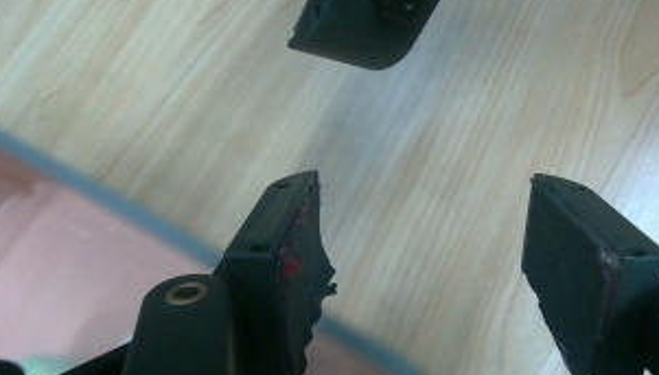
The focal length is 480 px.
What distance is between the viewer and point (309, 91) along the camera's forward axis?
248 mm

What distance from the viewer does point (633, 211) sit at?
0.619 ft

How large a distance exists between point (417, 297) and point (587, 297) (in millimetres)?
129

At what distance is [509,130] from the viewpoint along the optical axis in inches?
8.45

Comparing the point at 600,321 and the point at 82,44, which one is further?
the point at 82,44

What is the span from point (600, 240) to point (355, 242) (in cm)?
14.7

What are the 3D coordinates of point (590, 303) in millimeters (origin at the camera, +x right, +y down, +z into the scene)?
(43, 19, 73)

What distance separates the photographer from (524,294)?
189 millimetres

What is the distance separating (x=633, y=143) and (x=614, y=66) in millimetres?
40

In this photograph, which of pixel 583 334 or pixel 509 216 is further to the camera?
pixel 509 216

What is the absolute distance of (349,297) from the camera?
0.679ft

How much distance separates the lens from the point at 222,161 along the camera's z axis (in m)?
0.246

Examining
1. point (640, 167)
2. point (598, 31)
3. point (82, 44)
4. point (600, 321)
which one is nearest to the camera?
point (600, 321)

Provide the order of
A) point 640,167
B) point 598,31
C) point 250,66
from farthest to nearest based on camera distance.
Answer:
point 250,66 > point 598,31 > point 640,167

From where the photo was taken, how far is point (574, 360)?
77 mm

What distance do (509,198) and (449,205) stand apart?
0.086 ft

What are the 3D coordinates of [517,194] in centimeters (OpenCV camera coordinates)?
(8.4, 0.3, 20.4)

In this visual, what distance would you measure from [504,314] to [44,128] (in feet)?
0.856

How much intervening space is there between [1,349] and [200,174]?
0.396ft

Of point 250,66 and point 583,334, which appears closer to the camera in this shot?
point 583,334

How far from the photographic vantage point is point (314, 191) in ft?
0.330

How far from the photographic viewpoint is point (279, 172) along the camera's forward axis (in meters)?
0.236

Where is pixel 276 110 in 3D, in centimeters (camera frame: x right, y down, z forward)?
(-2.6, -3.9, 24.8)
